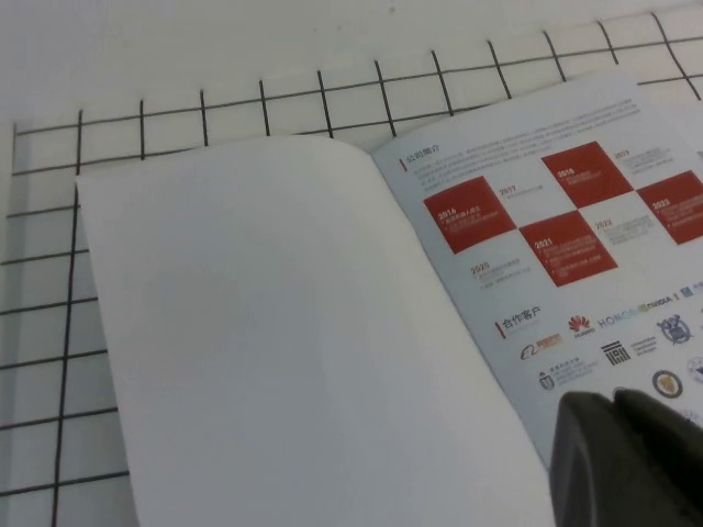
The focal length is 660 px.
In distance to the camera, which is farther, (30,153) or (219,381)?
(30,153)

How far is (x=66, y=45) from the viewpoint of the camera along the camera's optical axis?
1.607ft

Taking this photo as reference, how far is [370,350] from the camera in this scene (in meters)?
0.388

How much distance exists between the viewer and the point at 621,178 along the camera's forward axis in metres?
0.469

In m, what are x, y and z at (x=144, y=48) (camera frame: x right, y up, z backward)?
(-0.154, 0.170, -0.508)

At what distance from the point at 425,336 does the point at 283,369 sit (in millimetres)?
88

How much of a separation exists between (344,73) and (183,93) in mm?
133

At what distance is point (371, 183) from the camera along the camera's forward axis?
1.535 feet

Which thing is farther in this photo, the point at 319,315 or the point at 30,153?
the point at 30,153

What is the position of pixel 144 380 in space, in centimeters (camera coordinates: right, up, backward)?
(-12.5, -6.7, -40.9)

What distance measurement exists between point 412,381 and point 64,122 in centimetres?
35.6

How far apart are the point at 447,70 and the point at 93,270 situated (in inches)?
12.60

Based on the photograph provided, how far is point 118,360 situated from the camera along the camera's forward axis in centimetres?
42.0

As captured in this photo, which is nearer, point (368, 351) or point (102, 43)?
point (368, 351)

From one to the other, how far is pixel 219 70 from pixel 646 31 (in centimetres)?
36.1

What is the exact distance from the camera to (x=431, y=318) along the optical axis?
41.3 cm

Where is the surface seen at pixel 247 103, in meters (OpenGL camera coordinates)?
(-0.081, 0.137, -0.541)

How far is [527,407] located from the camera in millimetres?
388

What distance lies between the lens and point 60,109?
540mm

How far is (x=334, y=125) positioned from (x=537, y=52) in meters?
0.185

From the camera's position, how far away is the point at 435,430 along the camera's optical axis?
14.43 inches
